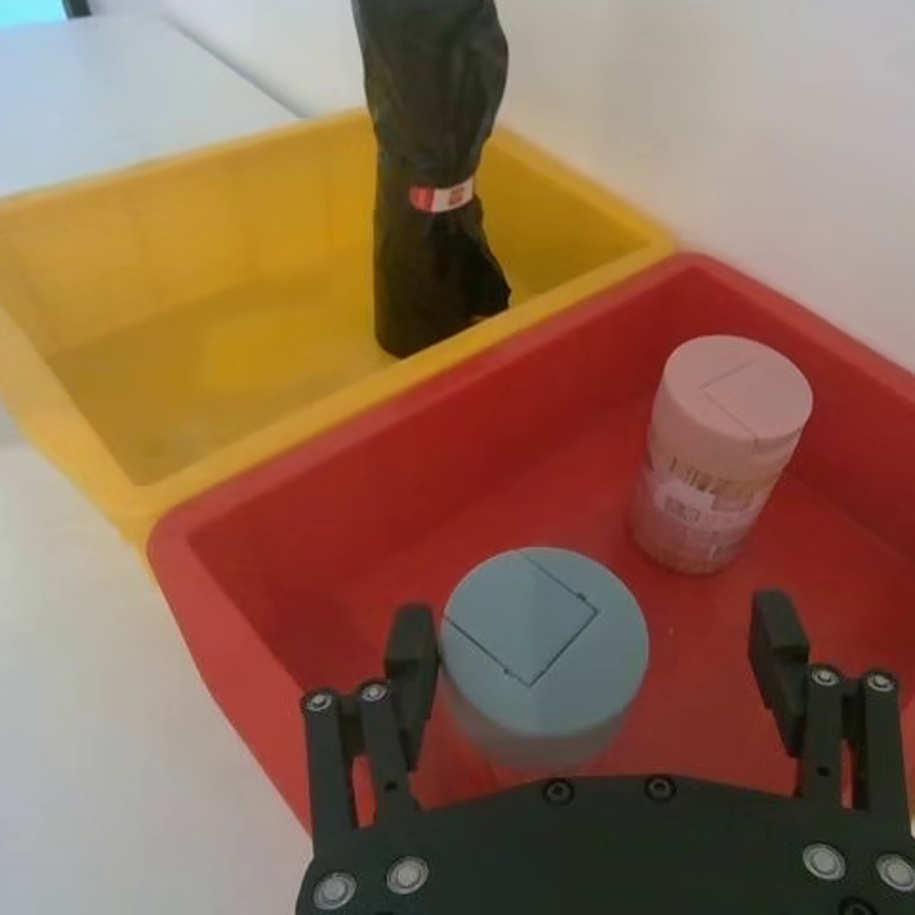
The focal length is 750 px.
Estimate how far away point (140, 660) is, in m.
0.245
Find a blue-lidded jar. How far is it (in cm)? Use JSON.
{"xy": [532, 647], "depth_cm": 17.0}
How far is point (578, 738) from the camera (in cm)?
16.1
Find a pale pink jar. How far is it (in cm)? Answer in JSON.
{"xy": [721, 454], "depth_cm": 23.4}
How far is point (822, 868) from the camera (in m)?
0.100
